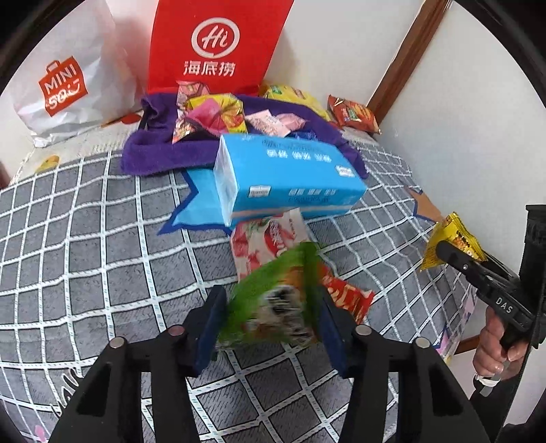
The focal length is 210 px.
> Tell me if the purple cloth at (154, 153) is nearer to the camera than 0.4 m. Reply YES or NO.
YES
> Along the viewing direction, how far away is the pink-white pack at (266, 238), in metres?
0.183
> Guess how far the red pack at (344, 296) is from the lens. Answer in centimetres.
16.4
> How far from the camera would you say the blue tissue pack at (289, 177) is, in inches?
7.2
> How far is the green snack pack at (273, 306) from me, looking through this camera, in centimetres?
10.2
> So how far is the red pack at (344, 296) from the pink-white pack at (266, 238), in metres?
0.084
